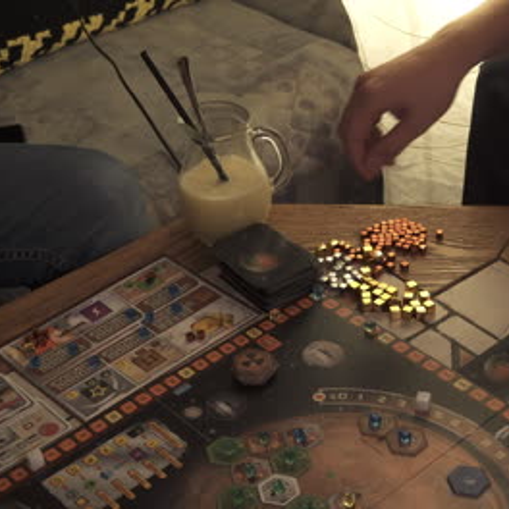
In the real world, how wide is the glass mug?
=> About 0.4 ft across.
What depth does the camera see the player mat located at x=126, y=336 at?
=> Maybe 4.2 ft.
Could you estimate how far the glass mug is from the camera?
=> The glass mug sits about 4.5 ft away.
